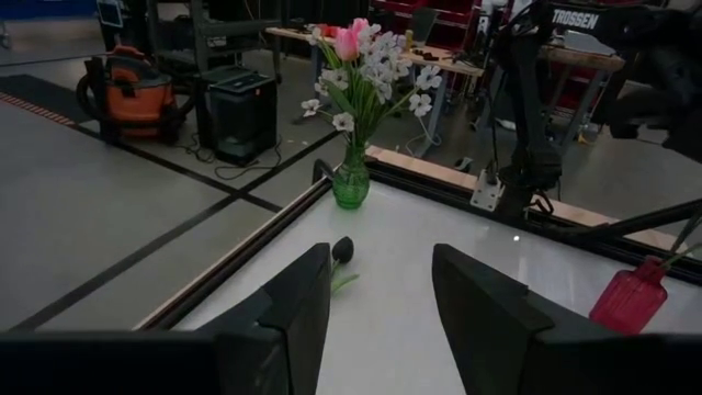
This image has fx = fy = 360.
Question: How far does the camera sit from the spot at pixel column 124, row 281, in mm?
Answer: 1556 mm

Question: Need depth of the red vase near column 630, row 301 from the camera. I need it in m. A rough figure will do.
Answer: 0.47 m

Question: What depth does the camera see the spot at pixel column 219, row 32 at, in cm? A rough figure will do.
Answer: 341 cm

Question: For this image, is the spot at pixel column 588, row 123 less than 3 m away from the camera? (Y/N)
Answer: N

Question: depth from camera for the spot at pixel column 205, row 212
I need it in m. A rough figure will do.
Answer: 2.04 m

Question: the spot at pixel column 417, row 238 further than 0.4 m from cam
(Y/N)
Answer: Y

